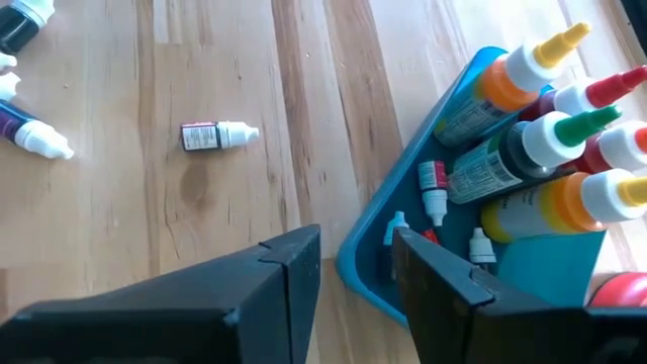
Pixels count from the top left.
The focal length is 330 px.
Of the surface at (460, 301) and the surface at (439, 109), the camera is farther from the surface at (439, 109).
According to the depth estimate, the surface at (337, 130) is 24.9 centimetres from the camera.
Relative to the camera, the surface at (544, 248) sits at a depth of 22.0 centimetres.
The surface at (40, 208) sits 19.0 centimetres from the camera.
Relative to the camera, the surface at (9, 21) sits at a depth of 19.9 centimetres.
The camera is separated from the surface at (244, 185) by 22.2 centimetres.
